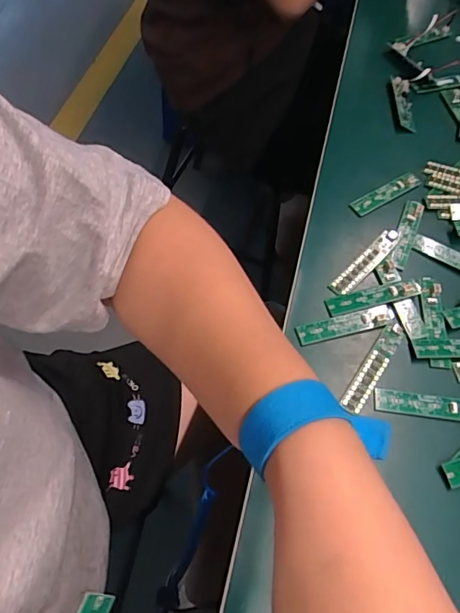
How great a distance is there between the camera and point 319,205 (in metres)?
0.45

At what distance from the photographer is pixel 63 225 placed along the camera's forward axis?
22.6 cm

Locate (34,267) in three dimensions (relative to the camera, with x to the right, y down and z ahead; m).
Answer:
(-0.092, -0.018, 0.222)

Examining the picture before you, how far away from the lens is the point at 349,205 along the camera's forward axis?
460 mm

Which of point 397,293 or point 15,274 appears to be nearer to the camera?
point 15,274

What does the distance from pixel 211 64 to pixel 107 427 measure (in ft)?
2.02

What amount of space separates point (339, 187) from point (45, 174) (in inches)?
12.59

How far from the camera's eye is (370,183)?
47.2 cm

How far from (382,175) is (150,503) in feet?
1.46

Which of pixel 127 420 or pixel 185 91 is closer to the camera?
pixel 127 420

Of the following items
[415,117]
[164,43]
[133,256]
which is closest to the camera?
[133,256]

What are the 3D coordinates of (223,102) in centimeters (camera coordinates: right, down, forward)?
(-1.2, -36.6, 84.8)

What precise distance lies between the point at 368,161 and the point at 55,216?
36.3 cm

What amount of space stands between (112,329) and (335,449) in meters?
0.44

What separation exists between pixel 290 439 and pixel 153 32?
2.656ft

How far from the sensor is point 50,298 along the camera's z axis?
9.88 inches

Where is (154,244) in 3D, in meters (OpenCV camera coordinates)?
(-0.041, -0.034, 0.260)

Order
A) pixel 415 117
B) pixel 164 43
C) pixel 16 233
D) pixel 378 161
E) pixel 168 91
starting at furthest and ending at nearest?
pixel 168 91
pixel 164 43
pixel 415 117
pixel 378 161
pixel 16 233

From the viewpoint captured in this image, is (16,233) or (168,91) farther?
(168,91)

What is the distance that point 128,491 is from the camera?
1.668 ft

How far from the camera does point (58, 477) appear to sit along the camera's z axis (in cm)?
33.1

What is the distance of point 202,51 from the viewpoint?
780 mm

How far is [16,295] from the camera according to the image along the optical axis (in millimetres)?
241
